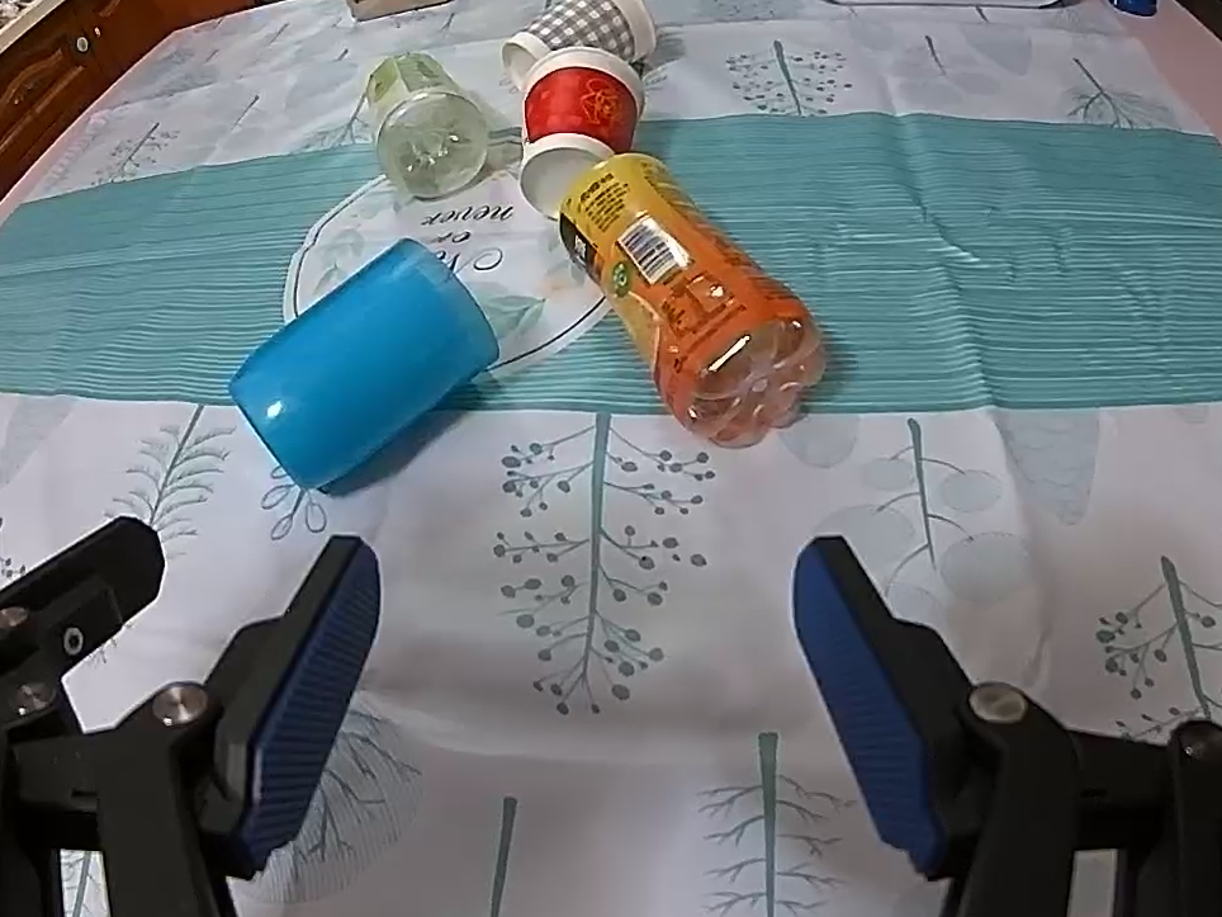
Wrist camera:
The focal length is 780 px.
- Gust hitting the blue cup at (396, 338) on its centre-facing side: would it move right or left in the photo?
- left
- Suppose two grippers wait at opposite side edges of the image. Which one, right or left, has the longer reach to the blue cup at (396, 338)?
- right
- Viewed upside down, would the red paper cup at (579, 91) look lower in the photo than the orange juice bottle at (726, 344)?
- yes
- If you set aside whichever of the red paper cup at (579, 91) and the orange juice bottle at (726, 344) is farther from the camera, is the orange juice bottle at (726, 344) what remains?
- yes
